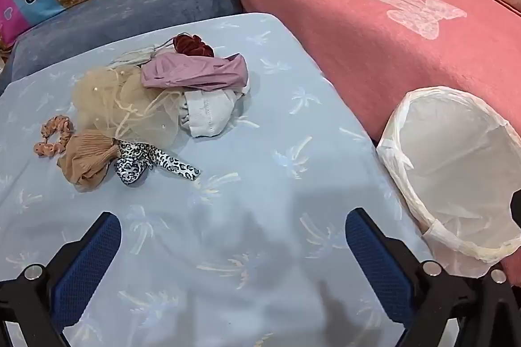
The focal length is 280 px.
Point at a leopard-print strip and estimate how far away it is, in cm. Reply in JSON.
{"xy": [152, 165], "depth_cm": 29.3}
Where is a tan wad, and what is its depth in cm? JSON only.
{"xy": [89, 160], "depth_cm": 26.9}
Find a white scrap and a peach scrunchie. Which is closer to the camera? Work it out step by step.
White scrap: pixel (210, 114), depth ≈ 29.9 cm
Peach scrunchie: pixel (51, 136), depth ≈ 35.4 cm
Compare the depths: 29.9 < 35.4
Closer to the camera: white scrap
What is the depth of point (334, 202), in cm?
24.6
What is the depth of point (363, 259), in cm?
9.1
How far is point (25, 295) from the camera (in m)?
0.051
